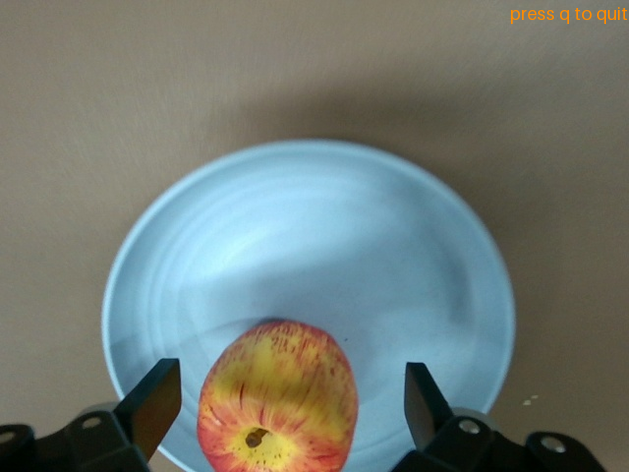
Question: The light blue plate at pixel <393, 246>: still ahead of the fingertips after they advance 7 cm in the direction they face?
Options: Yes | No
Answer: No

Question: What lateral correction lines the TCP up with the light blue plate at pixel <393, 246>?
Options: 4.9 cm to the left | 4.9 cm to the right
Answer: 4.9 cm to the right

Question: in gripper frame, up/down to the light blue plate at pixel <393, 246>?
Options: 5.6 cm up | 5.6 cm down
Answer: 5.6 cm up

